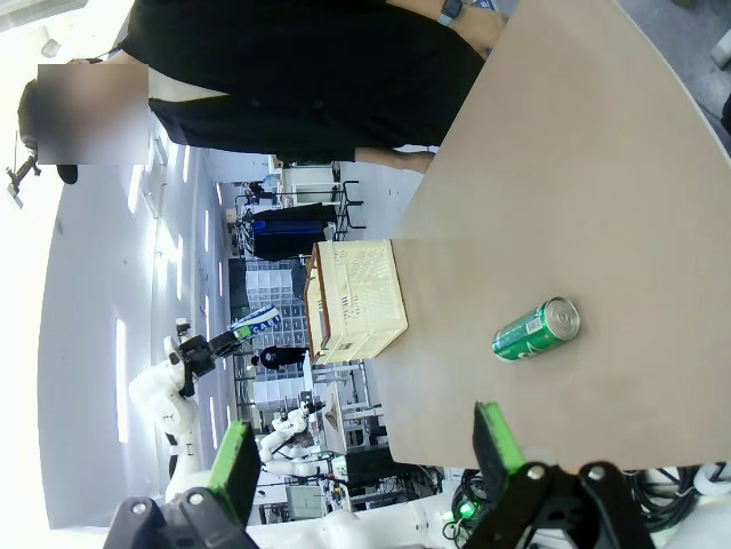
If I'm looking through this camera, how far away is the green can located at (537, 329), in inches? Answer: 18.1
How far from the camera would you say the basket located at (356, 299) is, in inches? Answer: 40.3
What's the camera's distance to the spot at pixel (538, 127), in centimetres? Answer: 48.6
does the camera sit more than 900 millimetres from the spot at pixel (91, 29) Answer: Yes
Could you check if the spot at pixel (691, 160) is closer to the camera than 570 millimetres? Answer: Yes
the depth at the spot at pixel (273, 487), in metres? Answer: 4.510
